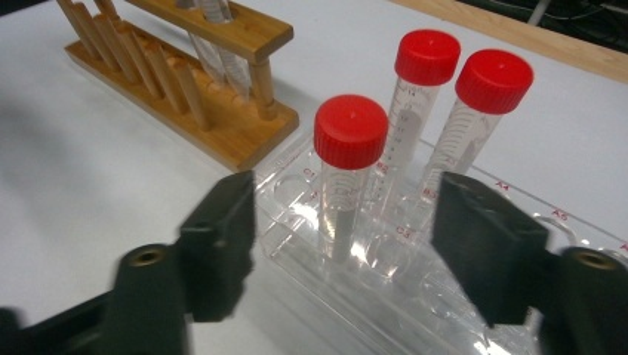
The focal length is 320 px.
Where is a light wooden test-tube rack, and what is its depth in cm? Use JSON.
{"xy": [236, 129], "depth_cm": 24.2}
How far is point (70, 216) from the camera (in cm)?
21.6
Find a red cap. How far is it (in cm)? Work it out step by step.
Position in the image: (351, 122)
Endpoints: (351, 95), (351, 169)
Size in pixels = 169 - 95 = 74 px
Real size ≈ 2.2 cm
Distance from the camera = focal length * real size / size in pixels = 320 * 2.2 / 74 = 9.5 cm
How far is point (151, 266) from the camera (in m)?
0.061
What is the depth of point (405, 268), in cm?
18.3
